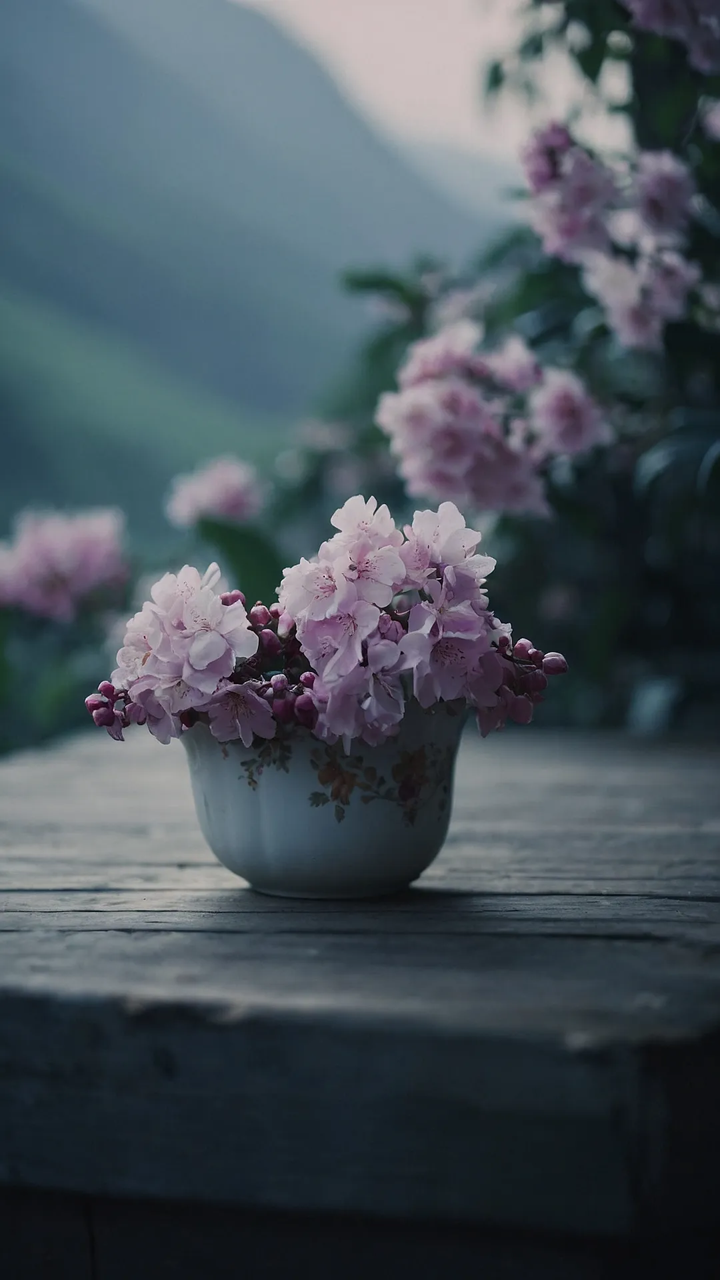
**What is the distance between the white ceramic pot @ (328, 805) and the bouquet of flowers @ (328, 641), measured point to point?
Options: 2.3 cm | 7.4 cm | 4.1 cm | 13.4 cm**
7.4 cm

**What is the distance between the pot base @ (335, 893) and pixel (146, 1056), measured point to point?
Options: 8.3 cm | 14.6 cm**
14.6 cm

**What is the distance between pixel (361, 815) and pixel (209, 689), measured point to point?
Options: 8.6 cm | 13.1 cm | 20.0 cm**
8.6 cm

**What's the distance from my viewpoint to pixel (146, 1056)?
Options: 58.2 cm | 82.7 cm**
58.2 cm

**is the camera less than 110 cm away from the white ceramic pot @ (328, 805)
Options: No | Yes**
Yes

